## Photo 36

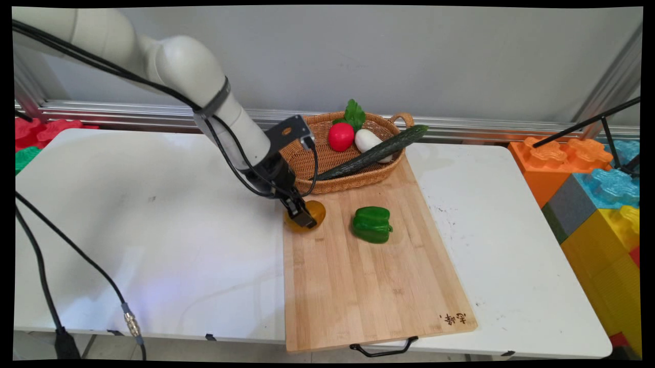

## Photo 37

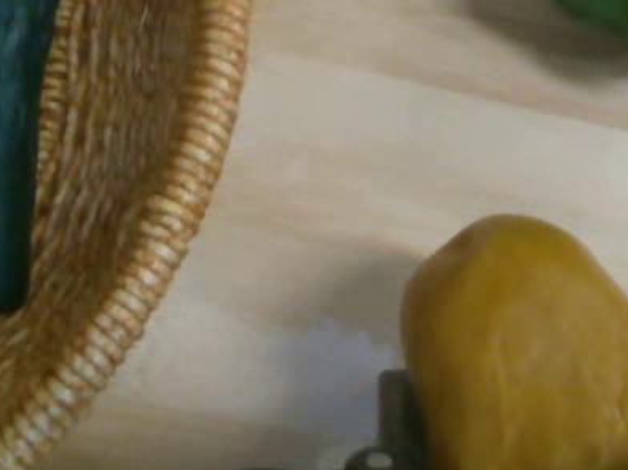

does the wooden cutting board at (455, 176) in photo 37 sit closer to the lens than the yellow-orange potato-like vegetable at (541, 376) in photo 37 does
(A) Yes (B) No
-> (B) No
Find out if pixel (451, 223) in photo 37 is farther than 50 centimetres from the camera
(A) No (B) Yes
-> (A) No
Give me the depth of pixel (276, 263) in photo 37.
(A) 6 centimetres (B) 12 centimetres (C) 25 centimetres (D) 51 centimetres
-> (C) 25 centimetres
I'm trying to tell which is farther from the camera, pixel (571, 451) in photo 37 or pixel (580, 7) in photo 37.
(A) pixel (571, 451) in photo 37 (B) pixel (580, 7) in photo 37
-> (B) pixel (580, 7) in photo 37
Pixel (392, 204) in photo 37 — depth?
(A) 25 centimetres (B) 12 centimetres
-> (A) 25 centimetres
